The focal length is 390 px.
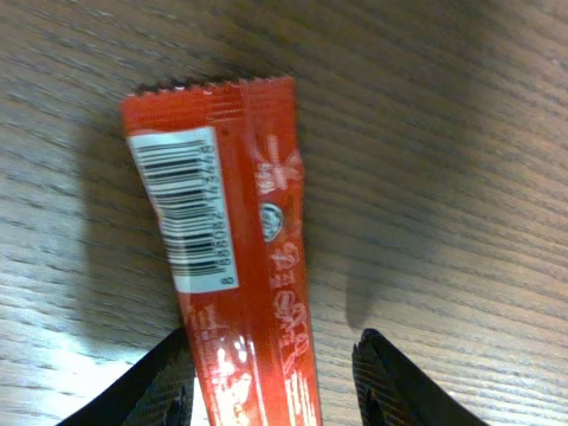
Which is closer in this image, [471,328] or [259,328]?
[259,328]

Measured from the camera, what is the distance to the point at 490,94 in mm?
92

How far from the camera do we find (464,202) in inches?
3.94

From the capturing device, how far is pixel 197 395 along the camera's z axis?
0.10 meters

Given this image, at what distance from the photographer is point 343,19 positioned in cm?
7.9

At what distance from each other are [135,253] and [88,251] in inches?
0.40

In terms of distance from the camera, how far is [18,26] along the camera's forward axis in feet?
0.22

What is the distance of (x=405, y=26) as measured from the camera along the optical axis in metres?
0.08

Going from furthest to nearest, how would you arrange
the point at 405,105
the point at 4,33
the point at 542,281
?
the point at 542,281
the point at 405,105
the point at 4,33

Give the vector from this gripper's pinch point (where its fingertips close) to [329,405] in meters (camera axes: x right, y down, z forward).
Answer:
(0.018, 0.023, 0.018)

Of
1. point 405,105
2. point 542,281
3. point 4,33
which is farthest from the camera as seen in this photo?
point 542,281

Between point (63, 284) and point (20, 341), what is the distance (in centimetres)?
1.8

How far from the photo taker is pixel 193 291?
0.08 m

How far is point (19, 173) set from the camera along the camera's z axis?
75 mm

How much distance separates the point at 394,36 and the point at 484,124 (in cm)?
3.2

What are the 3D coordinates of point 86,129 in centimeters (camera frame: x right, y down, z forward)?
(-4.0, -1.7, 7.5)

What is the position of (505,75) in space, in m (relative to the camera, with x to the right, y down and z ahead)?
(0.052, -0.032, 0.091)

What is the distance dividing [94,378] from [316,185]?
2.86 inches

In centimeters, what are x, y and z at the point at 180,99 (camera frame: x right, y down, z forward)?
(-1.9, -2.1, 6.9)

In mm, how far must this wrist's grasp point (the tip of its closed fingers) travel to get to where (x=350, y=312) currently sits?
25

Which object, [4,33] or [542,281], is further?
[542,281]

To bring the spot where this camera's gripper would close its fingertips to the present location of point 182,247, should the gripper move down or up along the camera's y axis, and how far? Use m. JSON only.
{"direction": "up", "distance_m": 0.027}

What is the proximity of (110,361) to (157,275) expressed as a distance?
2.6 cm

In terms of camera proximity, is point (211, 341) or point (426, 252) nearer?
point (211, 341)

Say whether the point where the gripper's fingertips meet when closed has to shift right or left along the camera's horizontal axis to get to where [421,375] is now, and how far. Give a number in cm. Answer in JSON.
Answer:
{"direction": "right", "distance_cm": 2.9}

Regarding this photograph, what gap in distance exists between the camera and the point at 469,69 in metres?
0.09
